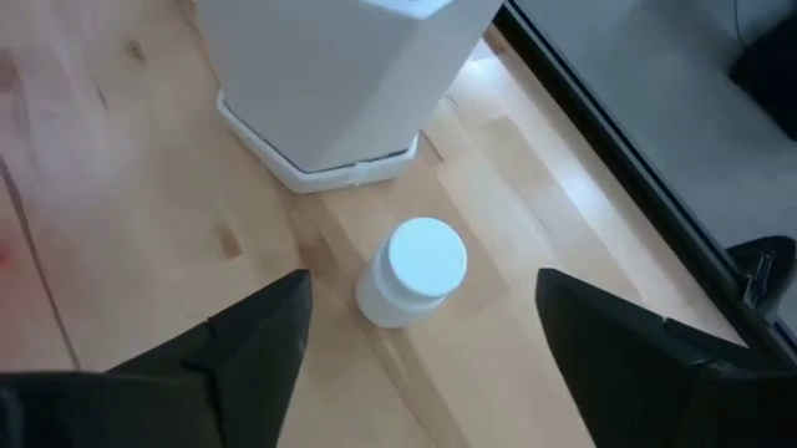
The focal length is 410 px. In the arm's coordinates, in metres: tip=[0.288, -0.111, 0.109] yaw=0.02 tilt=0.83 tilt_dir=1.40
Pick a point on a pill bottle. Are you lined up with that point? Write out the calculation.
Pill bottle: pixel (415, 270)
Spot straight below the gripper: (367, 354)
Gap right in the image ≈ 0.008 m
Gap up in the image ≈ 0.025 m
Image right, in the arm's axes = (cos(yaw), sin(yaw)) = (cos(0.02), sin(0.02)) = (1.000, 0.020)
Image up, in the arm's axes = (-sin(yaw), cos(yaw)) = (-0.020, 1.000)
Move = gap right × image right + gap up × image up = 0.008 × (1.000, 0.020) + 0.025 × (-0.020, 1.000) = (0.007, 0.025) m
Goal = tip + move = (0.288, -0.111) + (0.007, 0.025) = (0.295, -0.086) m
Distance to move = √(0.007² + 0.025²) = 0.026 m
Lined up (within 0.02 m)? 0.026 ≥ 0.02, so no
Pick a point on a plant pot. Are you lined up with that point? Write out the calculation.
Plant pot: pixel (336, 75)
Spot straight below the gripper: (367, 354)
Gap right in the image ≈ -0.031 m
Gap up in the image ≈ 0.090 m
Image right, in the arm's axes = (cos(yaw), sin(yaw)) = (cos(0.02), sin(0.02)) = (1.000, 0.020)
Image up, in the arm's axes = (-sin(yaw), cos(yaw)) = (-0.020, 1.000)
Move = gap right × image right + gap up × image up = -0.031 × (1.000, 0.020) + 0.090 × (-0.020, 1.000) = (-0.033, 0.089) m
Goal = tip + move = (0.288, -0.111) + (-0.033, 0.089) = (0.255, -0.022) m
Distance to move = √((-0.033)² + 0.089²) = 0.095 m
Lined up (within 0.02 m)? 0.095 ≥ 0.02, so no
